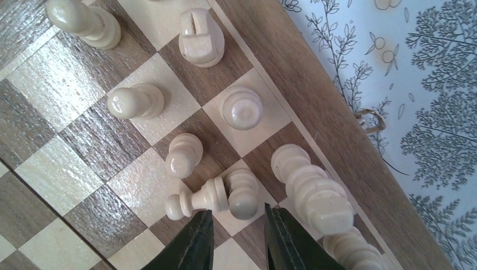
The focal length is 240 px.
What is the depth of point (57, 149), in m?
0.111
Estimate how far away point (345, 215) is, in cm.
6.6
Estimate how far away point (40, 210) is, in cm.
11.7
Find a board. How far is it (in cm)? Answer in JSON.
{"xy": [86, 187], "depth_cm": 11.5}
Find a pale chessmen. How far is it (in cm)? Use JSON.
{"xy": [85, 21], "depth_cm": 8.0}
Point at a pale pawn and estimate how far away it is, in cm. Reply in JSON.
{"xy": [209, 198], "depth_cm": 10.6}
